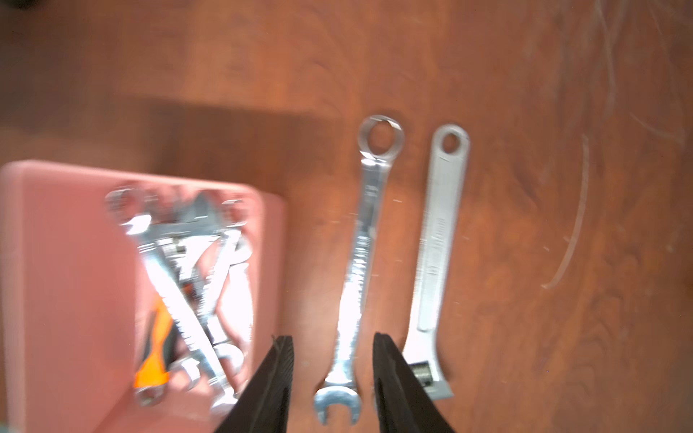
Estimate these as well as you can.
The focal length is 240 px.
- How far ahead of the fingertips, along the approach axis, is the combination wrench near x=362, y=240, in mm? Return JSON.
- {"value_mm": 114}
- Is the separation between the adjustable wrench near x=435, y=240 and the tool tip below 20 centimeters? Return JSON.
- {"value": true}
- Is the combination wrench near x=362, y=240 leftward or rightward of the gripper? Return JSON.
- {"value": "right"}
